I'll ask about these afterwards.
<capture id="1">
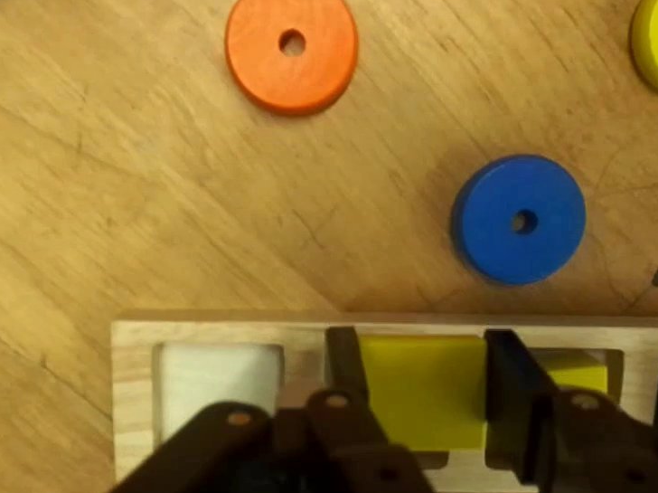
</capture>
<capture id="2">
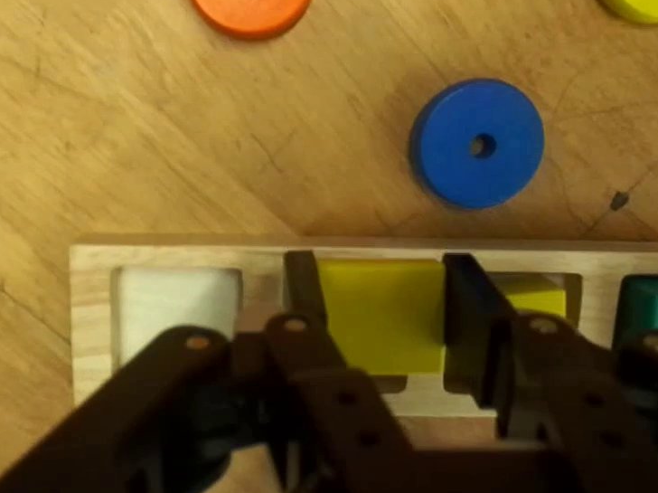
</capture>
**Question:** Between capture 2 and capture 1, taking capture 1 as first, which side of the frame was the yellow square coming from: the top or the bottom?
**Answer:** the bottom

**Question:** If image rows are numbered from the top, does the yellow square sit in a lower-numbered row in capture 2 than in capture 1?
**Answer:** yes

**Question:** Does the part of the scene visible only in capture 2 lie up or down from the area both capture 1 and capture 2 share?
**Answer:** down

